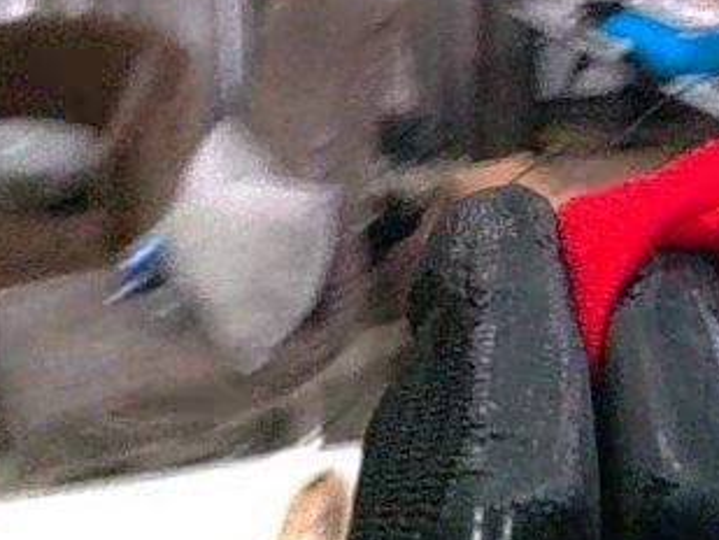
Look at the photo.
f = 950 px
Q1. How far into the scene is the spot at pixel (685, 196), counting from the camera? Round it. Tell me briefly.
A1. 3 inches.

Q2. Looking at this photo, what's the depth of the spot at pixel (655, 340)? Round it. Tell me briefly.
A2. 3 inches from the camera.

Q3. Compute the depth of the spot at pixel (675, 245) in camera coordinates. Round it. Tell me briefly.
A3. Looks like 3 inches.

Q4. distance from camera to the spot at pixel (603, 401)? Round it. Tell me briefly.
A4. Maybe 3 inches.

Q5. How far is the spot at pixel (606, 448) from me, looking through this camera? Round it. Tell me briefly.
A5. Roughly 3 inches.

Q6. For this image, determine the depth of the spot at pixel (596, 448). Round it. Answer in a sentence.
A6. That's 3 inches.

